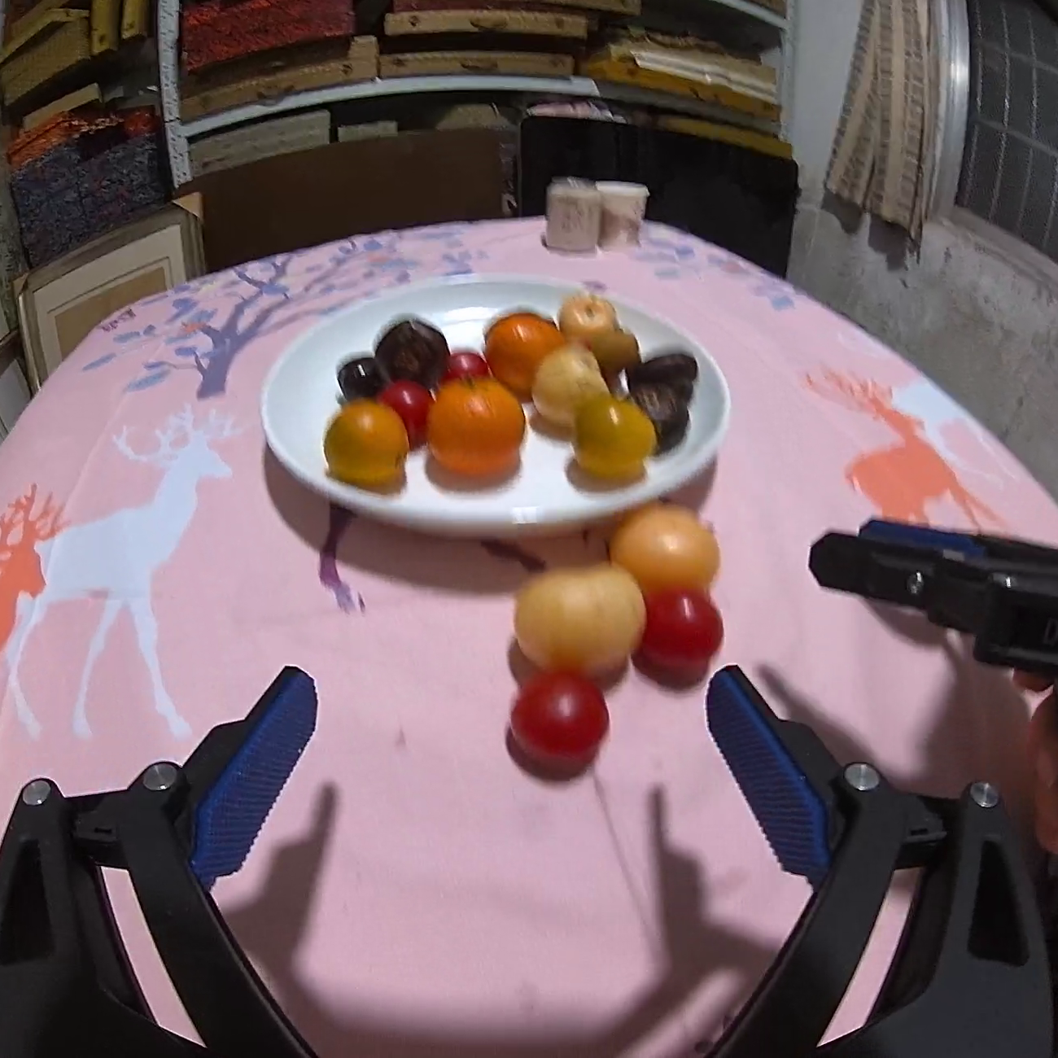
[request] In a depth map from this camera where larger values mean farther, would the red cherry tomato near (x=560, y=710) have a larger value than the orange tomato near (x=474, y=420)?
A. yes
B. no
[reply] B
[request] Suppose you tipped the photo onto its side so its top edge faced right. Which of the red cherry tomato near (x=560, y=710) or the orange tomato near (x=474, y=420) would sit nearer the left edge?
A. the orange tomato
B. the red cherry tomato
[reply] B
